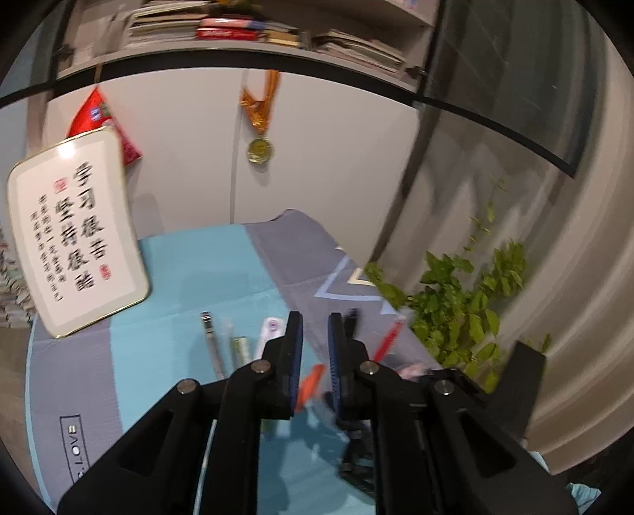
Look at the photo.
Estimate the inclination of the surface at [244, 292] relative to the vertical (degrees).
90

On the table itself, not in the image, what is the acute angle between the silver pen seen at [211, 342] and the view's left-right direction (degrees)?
63

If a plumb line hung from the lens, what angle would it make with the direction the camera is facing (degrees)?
52

